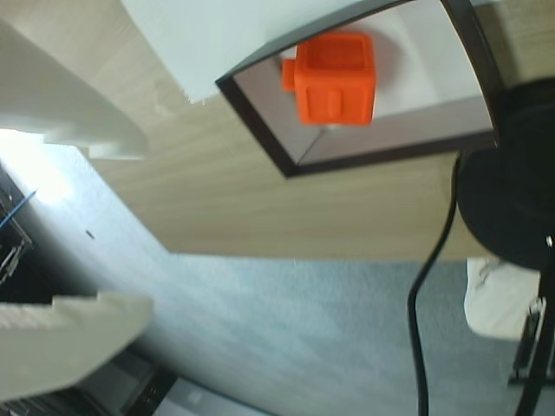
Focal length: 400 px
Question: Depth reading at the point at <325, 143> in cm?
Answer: 27.7 cm

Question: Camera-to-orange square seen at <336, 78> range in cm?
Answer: 21.3 cm

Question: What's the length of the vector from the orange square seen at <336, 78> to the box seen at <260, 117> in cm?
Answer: 6.5 cm

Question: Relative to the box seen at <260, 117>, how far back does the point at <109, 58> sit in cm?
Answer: 11.9 cm

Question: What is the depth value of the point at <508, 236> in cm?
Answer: 24.2 cm

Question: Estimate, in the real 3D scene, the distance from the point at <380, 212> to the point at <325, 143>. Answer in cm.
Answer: 9.4 cm

